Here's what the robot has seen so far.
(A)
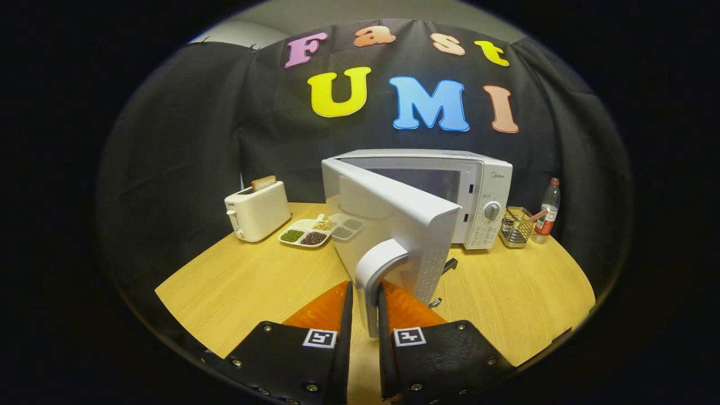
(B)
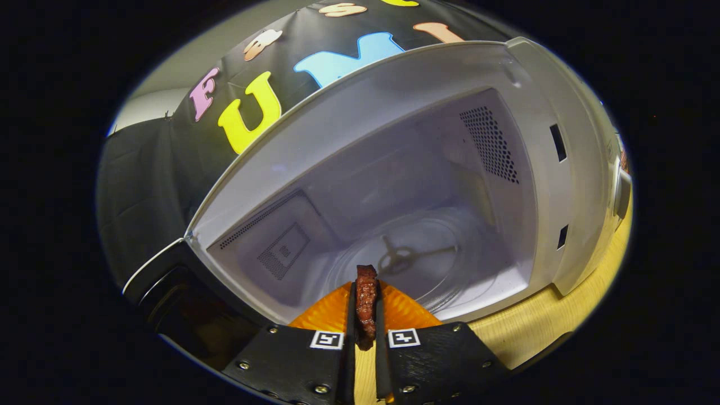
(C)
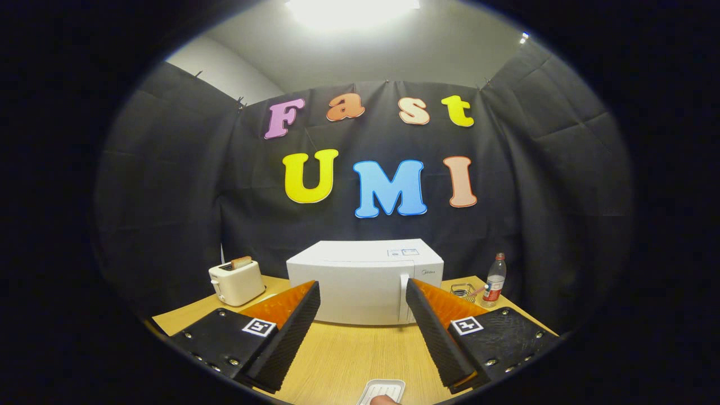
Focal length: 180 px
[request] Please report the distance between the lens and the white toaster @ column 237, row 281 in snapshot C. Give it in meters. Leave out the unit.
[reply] 0.482
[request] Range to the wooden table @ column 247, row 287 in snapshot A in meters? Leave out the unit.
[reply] 0.317
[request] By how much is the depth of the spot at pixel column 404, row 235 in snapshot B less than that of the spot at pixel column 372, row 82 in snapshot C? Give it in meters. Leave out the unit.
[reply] 0.639
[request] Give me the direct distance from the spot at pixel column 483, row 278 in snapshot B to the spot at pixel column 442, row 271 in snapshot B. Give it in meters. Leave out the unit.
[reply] 0.048
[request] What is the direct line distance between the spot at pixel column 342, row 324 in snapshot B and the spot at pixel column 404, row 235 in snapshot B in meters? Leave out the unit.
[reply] 0.208
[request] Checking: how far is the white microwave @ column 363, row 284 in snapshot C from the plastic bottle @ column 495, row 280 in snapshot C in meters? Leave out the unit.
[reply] 0.385
